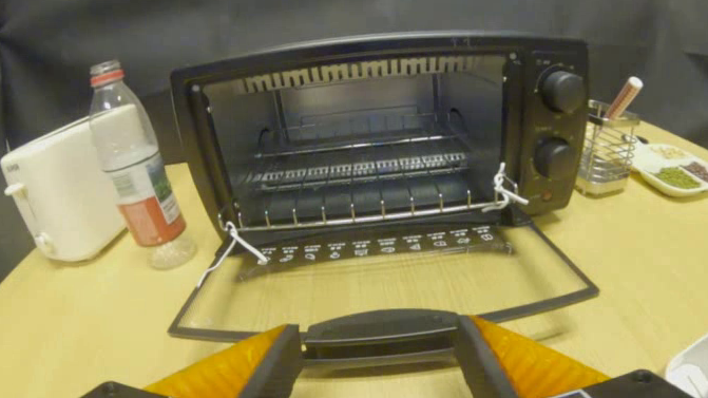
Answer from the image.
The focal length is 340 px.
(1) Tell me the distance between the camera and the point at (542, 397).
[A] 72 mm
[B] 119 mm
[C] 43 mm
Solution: [A] 72 mm
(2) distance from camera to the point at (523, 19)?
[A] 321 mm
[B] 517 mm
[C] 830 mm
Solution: [B] 517 mm
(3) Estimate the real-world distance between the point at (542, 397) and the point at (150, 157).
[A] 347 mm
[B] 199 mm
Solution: [A] 347 mm
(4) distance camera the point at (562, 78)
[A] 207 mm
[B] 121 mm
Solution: [A] 207 mm
